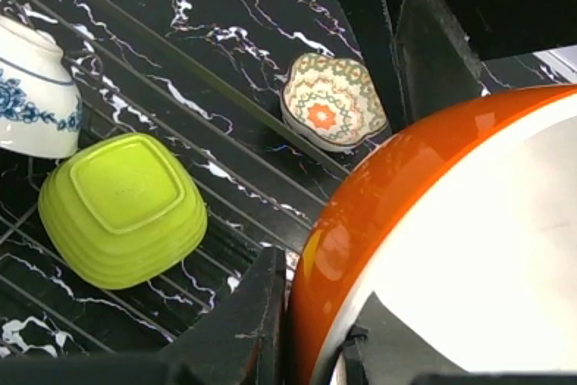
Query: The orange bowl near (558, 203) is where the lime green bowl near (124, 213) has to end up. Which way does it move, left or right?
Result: right
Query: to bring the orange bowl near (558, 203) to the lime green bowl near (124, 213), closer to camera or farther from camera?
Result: farther
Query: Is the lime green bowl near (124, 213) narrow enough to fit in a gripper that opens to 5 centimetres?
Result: no
